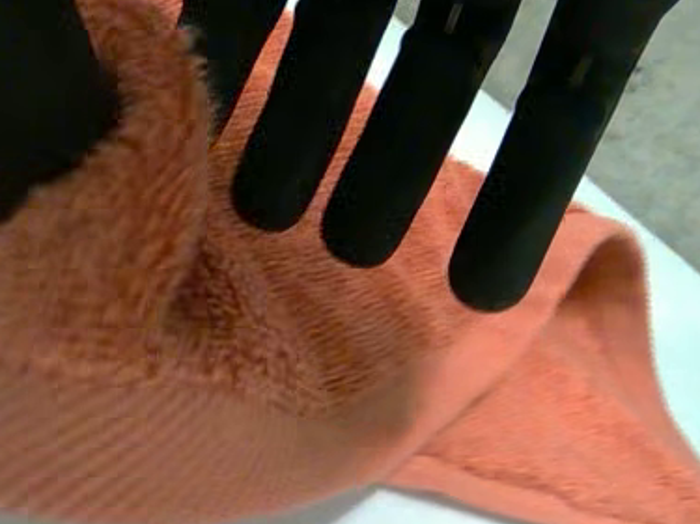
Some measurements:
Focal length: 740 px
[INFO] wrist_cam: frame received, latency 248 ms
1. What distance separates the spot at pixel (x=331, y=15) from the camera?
about 131 mm
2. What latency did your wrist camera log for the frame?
The logged latency was 248 ms.
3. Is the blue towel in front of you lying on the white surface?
The towel is orange, not blue.
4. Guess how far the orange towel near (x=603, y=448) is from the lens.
about 200 mm
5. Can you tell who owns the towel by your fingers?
I can't tell from the photo who owns the towel.
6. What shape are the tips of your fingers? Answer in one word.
Rounded
